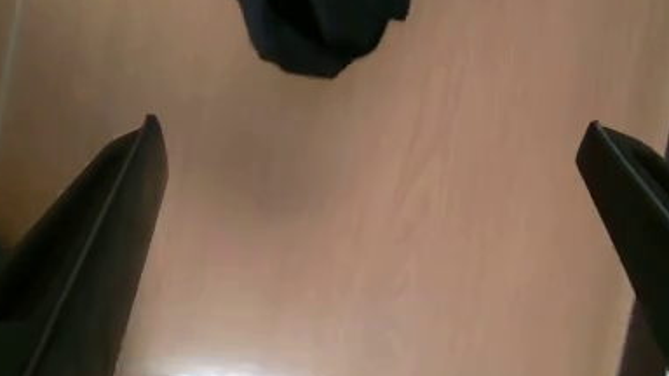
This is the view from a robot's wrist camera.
(1) Not the pixel distance, the real one: how far is the surface at (248, 49) from the surface at (497, 58) in centimetres?
Solution: Approx. 30.4cm
(2) From the camera, how far is the surface at (371, 103) in centimetres?
Solution: Approx. 69.2cm
(3) Check whether the distance from the camera to the surface at (497, 58) is below 35cm.
Solution: No
(4) Depth reading at the surface at (248, 49) in centimetres?
Solution: Approx. 68.6cm
(5) What's the distance to the surface at (462, 305) from the camera position in centimetres?
Solution: Approx. 70.6cm
